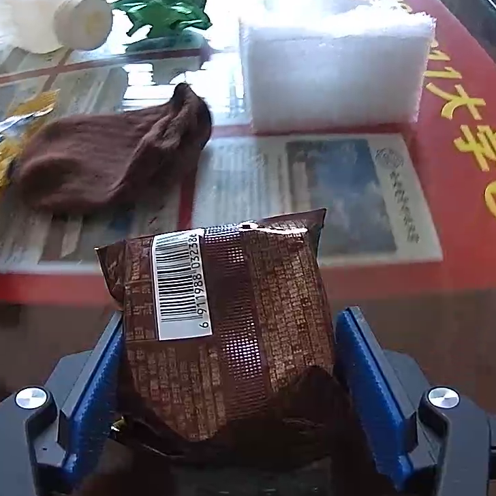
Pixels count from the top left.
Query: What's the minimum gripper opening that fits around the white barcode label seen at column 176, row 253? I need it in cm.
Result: Approx. 1.4 cm.
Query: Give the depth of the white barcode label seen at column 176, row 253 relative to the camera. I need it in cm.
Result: Approx. 11.3 cm.
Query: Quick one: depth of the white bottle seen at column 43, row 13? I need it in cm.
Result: Approx. 24.2 cm.
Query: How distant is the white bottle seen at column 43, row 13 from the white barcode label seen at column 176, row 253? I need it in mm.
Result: Approx. 226 mm.
